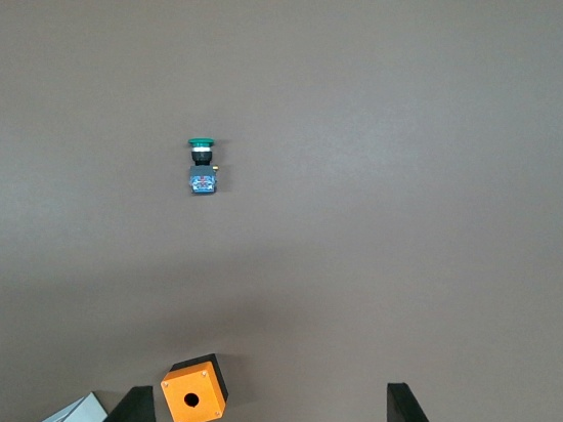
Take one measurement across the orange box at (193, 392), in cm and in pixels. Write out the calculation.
Real size ≈ 8.7 cm
Endpoints: (167, 401), (223, 382)
Apparent size = √((223 - 167)² + (401 - 382)²) = 59 px
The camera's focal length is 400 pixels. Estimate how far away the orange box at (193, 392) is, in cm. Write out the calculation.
Depth = focal length · real size / apparent size = 400 · 8.7 / 59 = 59.0 cm
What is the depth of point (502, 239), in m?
0.619
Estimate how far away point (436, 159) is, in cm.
60.1
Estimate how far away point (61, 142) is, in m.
0.590
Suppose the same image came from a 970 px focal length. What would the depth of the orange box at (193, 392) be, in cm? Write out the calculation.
Depth = focal length · real size / apparent size = 970 · 8.7 / 59 = 143.0 cm
